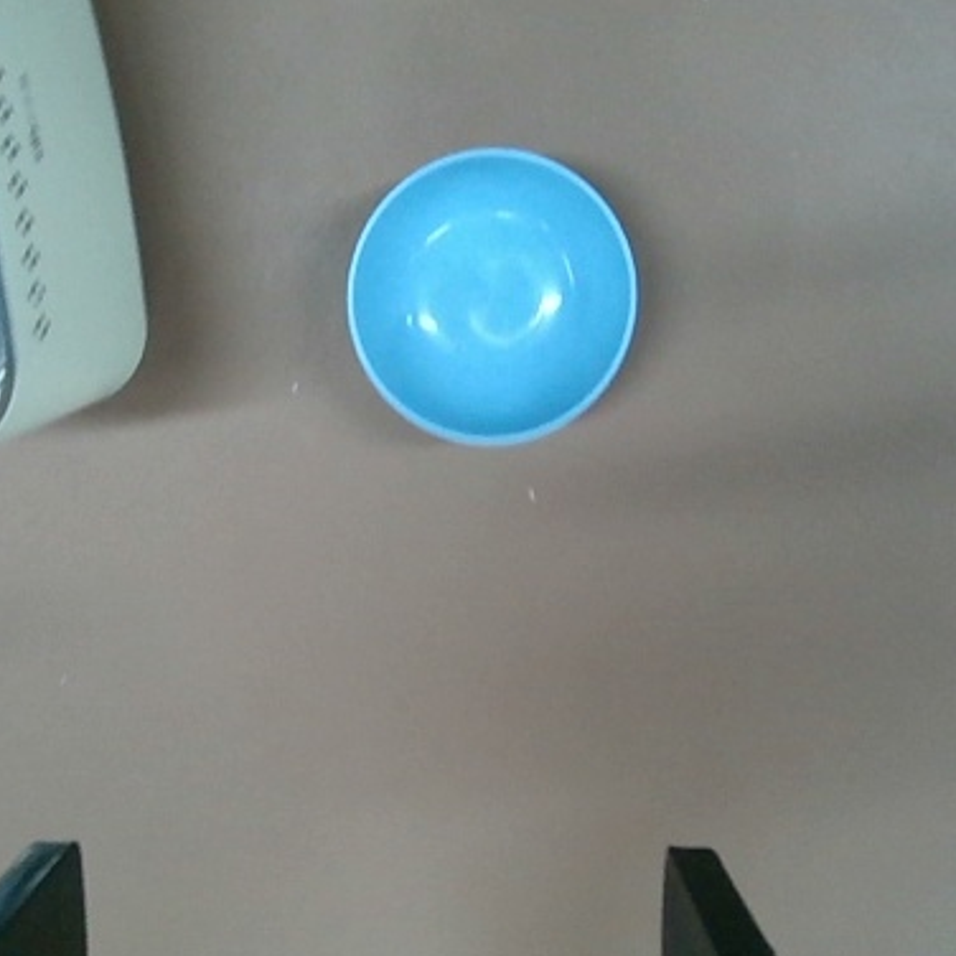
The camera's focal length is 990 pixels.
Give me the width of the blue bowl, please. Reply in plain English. I'd estimate 5.5 in.
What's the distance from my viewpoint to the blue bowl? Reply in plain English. That's 19.3 in.
